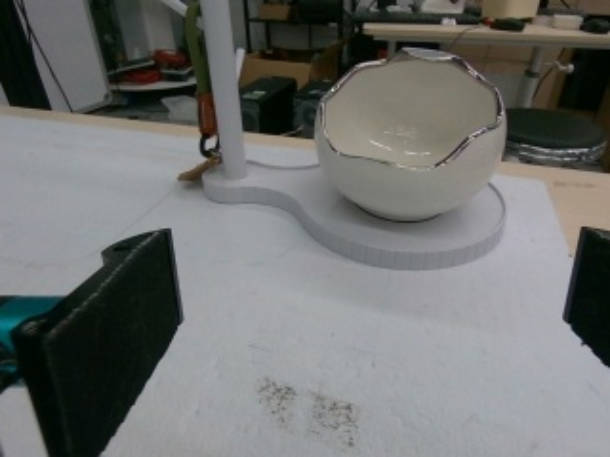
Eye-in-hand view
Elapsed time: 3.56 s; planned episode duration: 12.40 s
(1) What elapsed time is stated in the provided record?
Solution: The stated elapsed time is 3.56 s.
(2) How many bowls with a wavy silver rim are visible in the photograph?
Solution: There is one bowl with a wavy silver rim.
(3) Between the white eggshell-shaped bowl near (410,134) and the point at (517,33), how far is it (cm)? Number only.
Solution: 126.5
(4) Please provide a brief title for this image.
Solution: Silver-Rimmed Bowl on a Stand
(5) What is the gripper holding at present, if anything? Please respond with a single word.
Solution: Nothing
